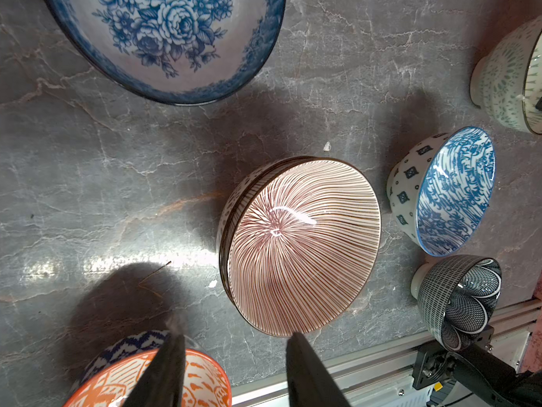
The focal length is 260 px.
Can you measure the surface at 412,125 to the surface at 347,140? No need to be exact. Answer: about 9cm
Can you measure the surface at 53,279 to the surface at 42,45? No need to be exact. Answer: about 14cm
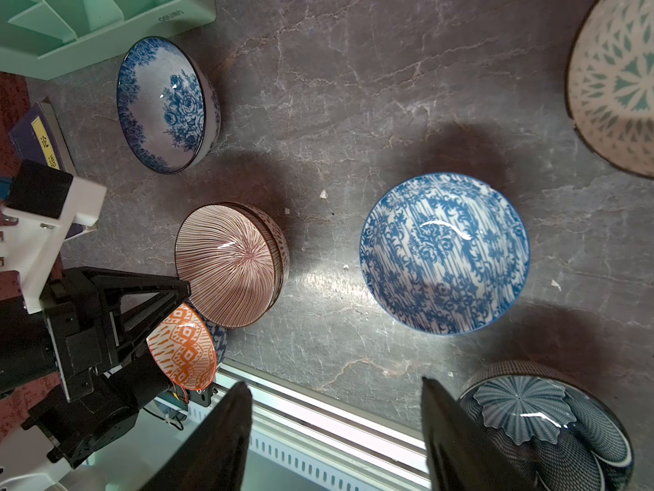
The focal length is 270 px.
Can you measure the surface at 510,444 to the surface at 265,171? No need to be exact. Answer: about 35cm
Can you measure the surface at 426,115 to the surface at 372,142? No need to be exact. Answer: about 5cm
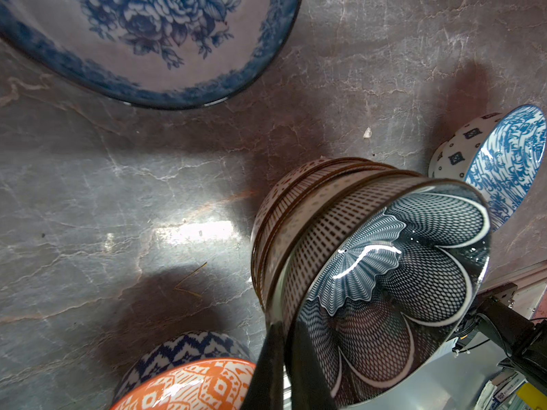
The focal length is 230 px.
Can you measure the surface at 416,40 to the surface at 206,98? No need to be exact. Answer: about 19cm
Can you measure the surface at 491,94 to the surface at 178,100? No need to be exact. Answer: about 32cm
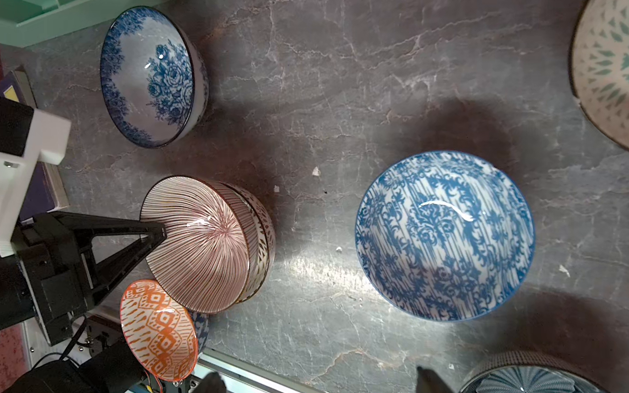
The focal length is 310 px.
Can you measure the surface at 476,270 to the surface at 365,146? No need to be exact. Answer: about 13cm
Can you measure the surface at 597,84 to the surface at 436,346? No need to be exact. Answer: about 23cm
